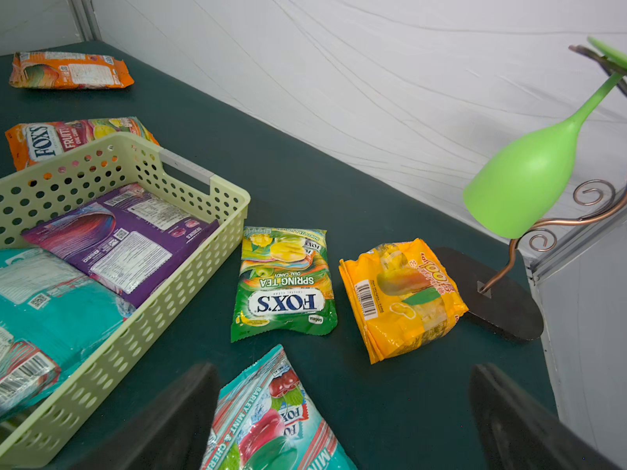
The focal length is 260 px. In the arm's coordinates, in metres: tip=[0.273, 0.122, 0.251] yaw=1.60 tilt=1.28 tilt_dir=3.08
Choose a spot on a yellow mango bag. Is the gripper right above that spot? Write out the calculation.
Yellow mango bag: at (408, 304)
Where the gripper would land: (270, 468)
Gap right in the image ≈ 0.150 m
Gap up in the image ≈ 0.162 m
Image right, in the arm's axes = (cos(yaw), sin(yaw)) = (cos(1.60), sin(1.60)) = (-0.029, 1.000)
Image up, in the arm's axes = (-sin(yaw), cos(yaw)) = (-1.000, -0.029)
Move = gap right × image right + gap up × image up = 0.150 × (-0.029, 1.000) + 0.162 × (-1.000, -0.029) = (-0.166, 0.145) m
Target = tip + move = (0.273, 0.122) + (-0.166, 0.145) = (0.107, 0.267) m
Distance to move = √((-0.166)² + 0.145²) = 0.220 m
Lined up (within 0.02 m)? 0.220 ≥ 0.02, so no
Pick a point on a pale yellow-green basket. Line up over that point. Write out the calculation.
Pale yellow-green basket: at (34, 194)
Where the gripper would land: (270, 468)
Gap right in the image ≈ -0.305 m
Gap up in the image ≈ 0.197 m
Image right, in the arm's axes = (cos(yaw), sin(yaw)) = (cos(1.60), sin(1.60)) = (-0.029, 1.000)
Image up, in the arm's axes = (-sin(yaw), cos(yaw)) = (-1.000, -0.029)
Move = gap right × image right + gap up × image up = -0.305 × (-0.029, 1.000) + 0.197 × (-1.000, -0.029) = (-0.188, -0.311) m
Target = tip + move = (0.273, 0.122) + (-0.188, -0.311) = (0.085, -0.189) m
Distance to move = √((-0.188)² + (-0.311)²) = 0.363 m
Lined up already (within 0.02 m)? 0.363 ≥ 0.02, so no
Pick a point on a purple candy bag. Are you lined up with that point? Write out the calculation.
Purple candy bag: at (125, 237)
Where the gripper would land: (270, 468)
Gap right in the image ≈ -0.224 m
Gap up in the image ≈ 0.197 m
Image right, in the arm's axes = (cos(yaw), sin(yaw)) = (cos(1.60), sin(1.60)) = (-0.029, 1.000)
Image up, in the arm's axes = (-sin(yaw), cos(yaw)) = (-1.000, -0.029)
Move = gap right × image right + gap up × image up = -0.224 × (-0.029, 1.000) + 0.197 × (-1.000, -0.029) = (-0.191, -0.230) m
Target = tip + move = (0.273, 0.122) + (-0.191, -0.230) = (0.082, -0.108) m
Distance to move = √((-0.191)² + (-0.230)²) = 0.299 m
Lined up (within 0.02 m)? 0.299 ≥ 0.02, so no
